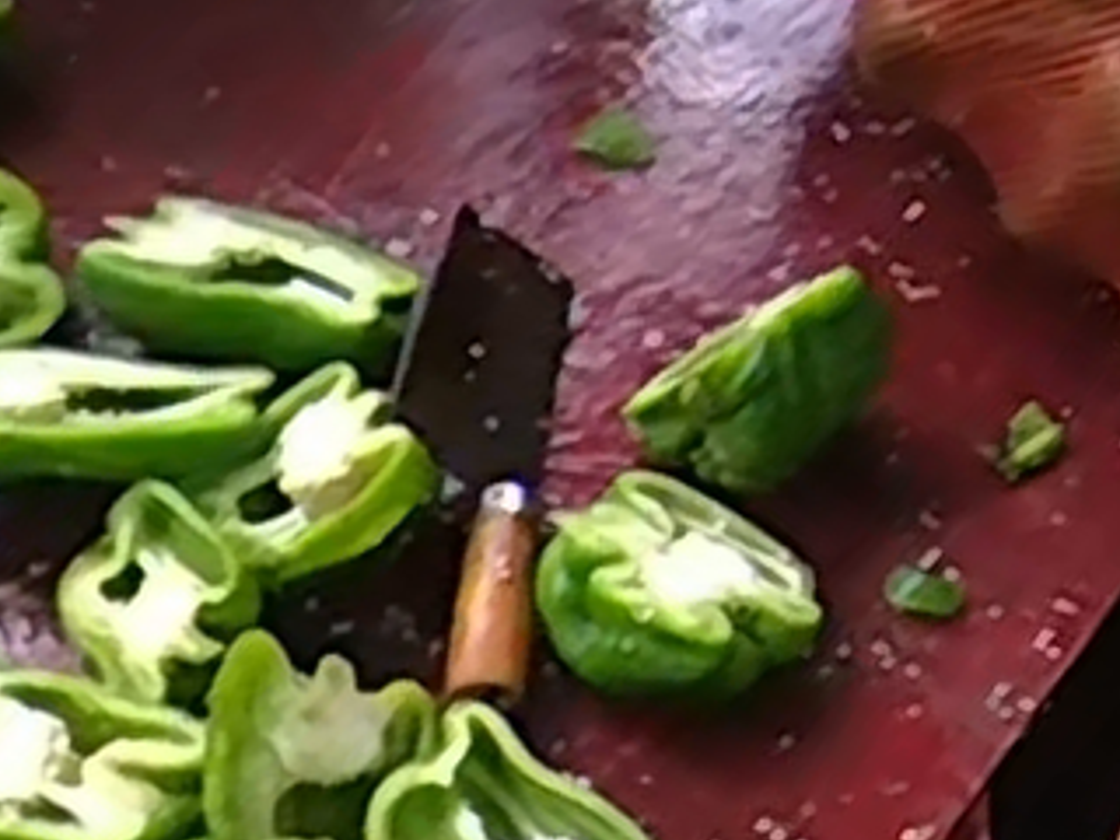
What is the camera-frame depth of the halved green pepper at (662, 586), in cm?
71.8
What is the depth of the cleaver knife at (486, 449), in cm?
76.0
